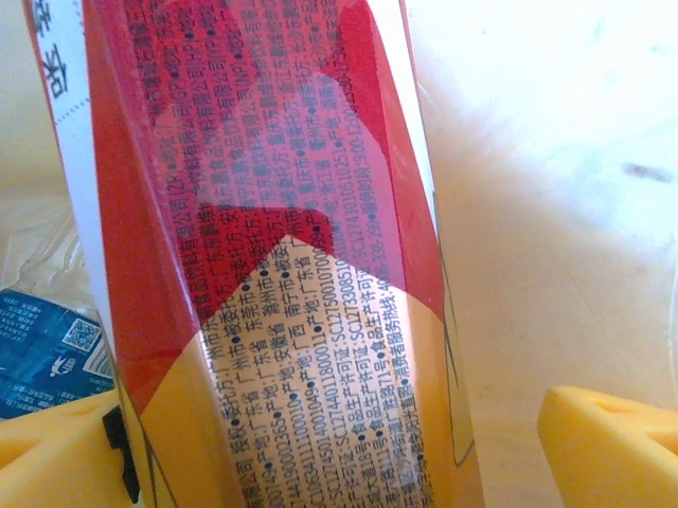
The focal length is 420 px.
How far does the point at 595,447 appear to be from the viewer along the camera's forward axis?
0.07 m

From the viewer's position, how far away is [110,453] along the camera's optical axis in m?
0.08

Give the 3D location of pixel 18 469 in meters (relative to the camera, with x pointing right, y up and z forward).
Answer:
(-0.047, -0.032, 0.061)

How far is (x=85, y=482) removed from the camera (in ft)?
0.24

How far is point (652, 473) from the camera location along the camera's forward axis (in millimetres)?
61

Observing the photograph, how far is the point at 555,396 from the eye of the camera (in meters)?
0.09

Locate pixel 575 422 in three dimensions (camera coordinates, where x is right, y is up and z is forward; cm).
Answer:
(4.6, -3.3, 8.0)

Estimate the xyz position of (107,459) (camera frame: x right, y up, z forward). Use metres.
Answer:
(-0.044, -0.039, 0.078)

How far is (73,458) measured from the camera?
69 mm

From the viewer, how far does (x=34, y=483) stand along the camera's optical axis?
0.199ft

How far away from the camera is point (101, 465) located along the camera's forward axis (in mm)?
76

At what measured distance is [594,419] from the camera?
7.4 cm
